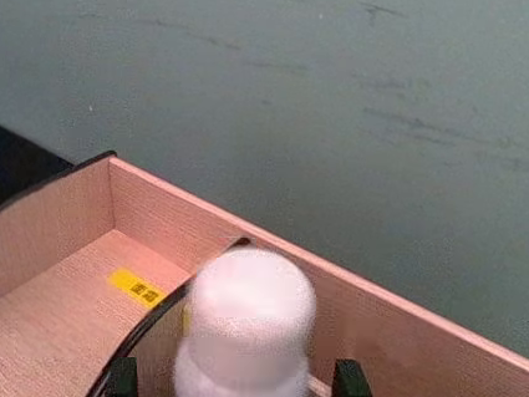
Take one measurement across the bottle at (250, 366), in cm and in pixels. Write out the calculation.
Physical span ≈ 4.2 cm
Edges: (176, 359), (307, 372)
Span in the image = √((307 − 176)² + (372 − 359)²) = 132 px
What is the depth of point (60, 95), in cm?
52.0
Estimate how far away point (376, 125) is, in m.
0.313
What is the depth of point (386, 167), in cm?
32.2
